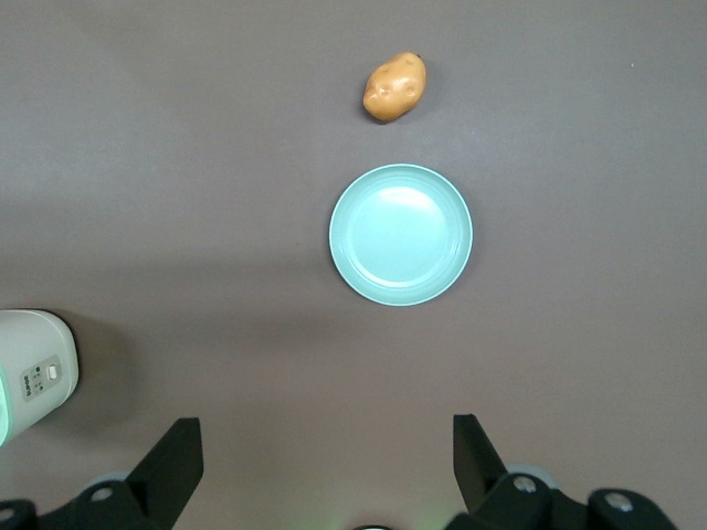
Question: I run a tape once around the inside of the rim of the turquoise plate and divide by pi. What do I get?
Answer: 0.18 meters

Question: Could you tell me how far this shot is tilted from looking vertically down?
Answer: 9 deg

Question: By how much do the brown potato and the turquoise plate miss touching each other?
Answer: 0.06 meters

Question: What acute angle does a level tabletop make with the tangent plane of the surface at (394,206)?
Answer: 1 deg

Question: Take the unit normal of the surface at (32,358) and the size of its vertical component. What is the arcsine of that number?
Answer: 4 deg

